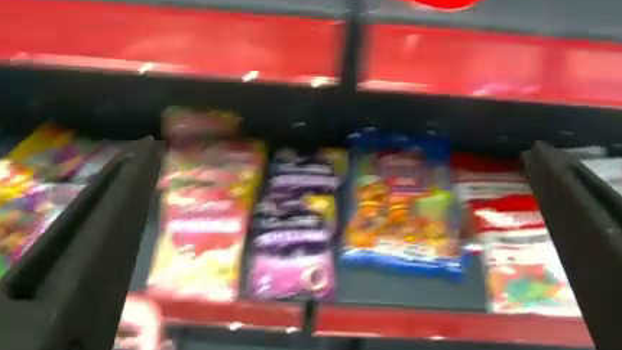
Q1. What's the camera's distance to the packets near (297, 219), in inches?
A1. The packets near (297, 219) appears at a camera distance of 26.0 inches.

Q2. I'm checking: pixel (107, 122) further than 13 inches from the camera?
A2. yep

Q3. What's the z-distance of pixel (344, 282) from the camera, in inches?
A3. The z-distance from the camera to pixel (344, 282) is 24.2 inches.

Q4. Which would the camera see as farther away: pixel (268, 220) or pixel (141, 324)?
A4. Between pixel (268, 220) and pixel (141, 324), the greater distance from the camera belongs to pixel (268, 220).

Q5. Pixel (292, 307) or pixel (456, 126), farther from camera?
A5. Of pixel (292, 307) and pixel (456, 126), the one with the larger depth is pixel (456, 126).

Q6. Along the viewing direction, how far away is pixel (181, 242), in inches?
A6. The camera is separated from pixel (181, 242) by 24.3 inches.

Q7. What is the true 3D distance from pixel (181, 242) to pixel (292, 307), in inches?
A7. Pixel (181, 242) and pixel (292, 307) sit about 6.7 inches from each other.

